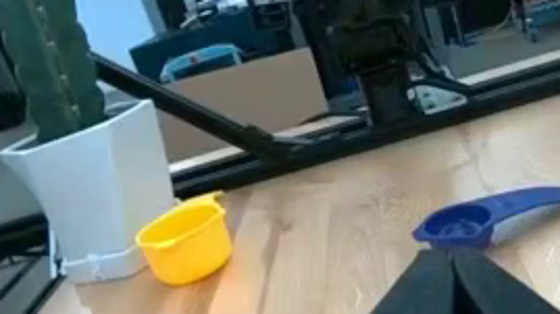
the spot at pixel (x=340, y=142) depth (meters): 0.75
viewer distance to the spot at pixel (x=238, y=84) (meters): 2.29
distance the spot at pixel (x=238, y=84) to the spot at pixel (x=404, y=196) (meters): 1.74
